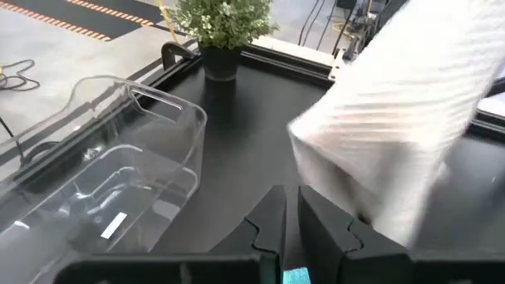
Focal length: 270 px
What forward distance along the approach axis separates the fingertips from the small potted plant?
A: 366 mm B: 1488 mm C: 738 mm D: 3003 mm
A

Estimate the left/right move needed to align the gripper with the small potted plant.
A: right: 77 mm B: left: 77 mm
B

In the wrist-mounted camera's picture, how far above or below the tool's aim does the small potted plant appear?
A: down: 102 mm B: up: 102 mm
B

